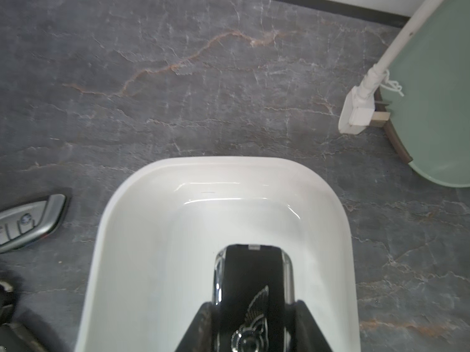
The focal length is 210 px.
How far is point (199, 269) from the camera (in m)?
0.187
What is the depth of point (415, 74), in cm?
14.1
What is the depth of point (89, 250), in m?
0.206
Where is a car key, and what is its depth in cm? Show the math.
Location: (16, 226)
Opposite edges: (21, 204), (33, 241)
Apparent span = √((33 − 21)² + (241 − 204)²) = 39 px
True span ≈ 3.7 cm
Distance from the camera = focal length × true span / apparent span = 210 × 3.7 / 39 = 19.9 cm
